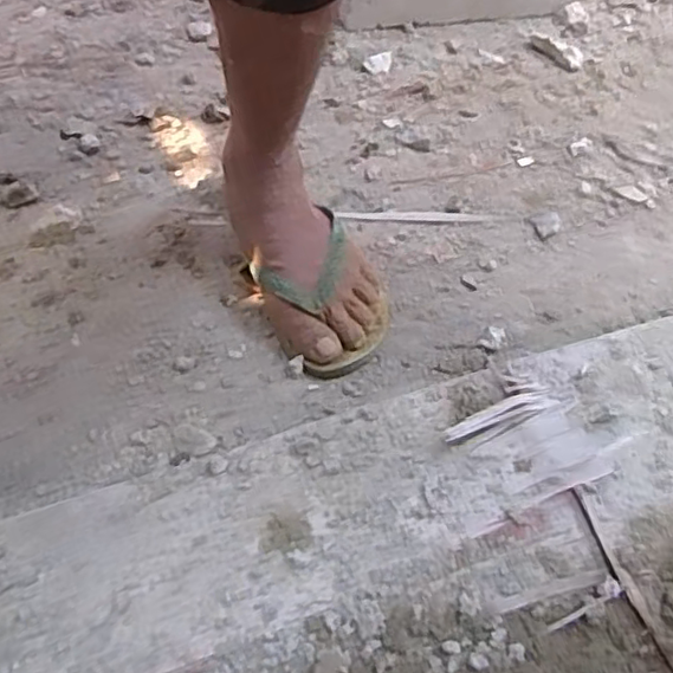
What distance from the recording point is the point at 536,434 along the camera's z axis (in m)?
0.554

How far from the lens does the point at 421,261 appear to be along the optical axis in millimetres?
746

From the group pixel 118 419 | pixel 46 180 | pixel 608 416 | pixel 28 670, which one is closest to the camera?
pixel 28 670

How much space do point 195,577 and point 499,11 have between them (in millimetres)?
845

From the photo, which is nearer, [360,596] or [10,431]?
[360,596]

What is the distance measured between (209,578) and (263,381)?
206mm

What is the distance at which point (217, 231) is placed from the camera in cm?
75.9

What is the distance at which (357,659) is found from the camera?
1.509 ft

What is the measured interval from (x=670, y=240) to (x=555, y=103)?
0.836 feet

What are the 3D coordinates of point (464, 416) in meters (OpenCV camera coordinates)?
(0.100, 0.063, 0.569)

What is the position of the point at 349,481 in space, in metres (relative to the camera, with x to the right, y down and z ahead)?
(0.010, 0.106, 0.535)

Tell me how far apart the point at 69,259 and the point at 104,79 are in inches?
10.56

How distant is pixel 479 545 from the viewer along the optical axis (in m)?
0.507

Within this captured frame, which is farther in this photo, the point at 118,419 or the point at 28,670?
the point at 118,419

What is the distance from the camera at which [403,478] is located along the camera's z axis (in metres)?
0.536

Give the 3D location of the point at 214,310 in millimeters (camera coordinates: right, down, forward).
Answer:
(-115, -25, 700)

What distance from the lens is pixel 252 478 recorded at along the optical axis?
0.537 m

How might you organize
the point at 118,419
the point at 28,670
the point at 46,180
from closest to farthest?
the point at 28,670 → the point at 118,419 → the point at 46,180

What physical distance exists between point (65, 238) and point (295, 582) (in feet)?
1.408

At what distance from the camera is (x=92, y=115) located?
0.831 meters

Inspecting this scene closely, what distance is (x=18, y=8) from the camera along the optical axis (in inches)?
36.82

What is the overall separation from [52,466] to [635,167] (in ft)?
2.315

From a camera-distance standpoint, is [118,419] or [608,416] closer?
[608,416]
